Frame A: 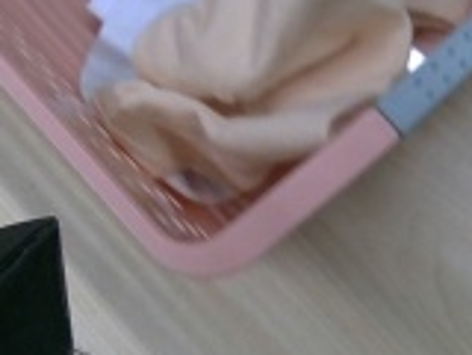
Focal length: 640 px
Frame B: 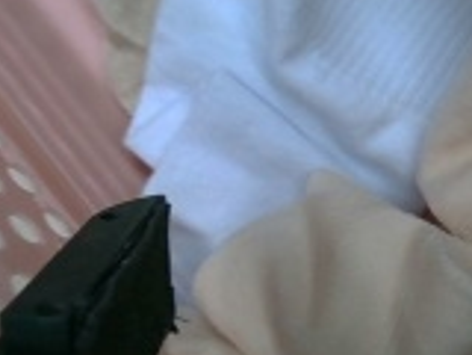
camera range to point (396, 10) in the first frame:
7.5 in
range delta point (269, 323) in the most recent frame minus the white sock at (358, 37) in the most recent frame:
-0.9 in
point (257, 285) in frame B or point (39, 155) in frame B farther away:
point (39, 155) in frame B
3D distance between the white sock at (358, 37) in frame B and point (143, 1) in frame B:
2.3 in
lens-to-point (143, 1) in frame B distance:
6.9 in
